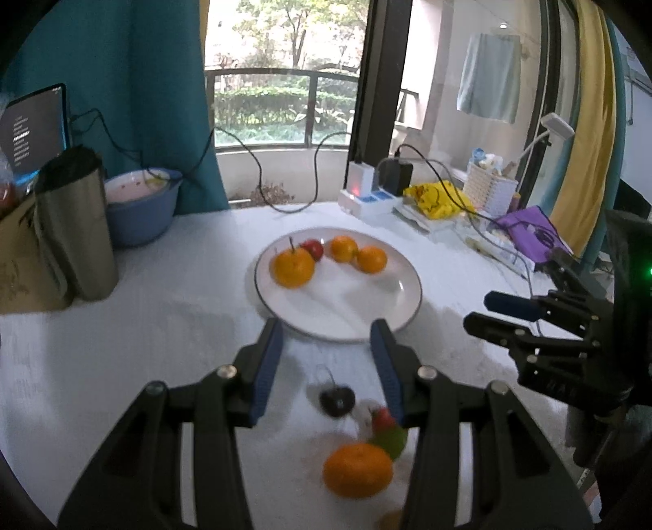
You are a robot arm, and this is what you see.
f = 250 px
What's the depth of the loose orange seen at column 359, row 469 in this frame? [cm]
11 cm

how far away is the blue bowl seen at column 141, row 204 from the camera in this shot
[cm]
24 cm

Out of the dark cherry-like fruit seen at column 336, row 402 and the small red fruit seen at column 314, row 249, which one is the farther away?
the small red fruit

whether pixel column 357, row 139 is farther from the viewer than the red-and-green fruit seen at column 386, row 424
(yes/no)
yes

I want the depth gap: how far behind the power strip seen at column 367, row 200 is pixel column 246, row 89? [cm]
98 cm

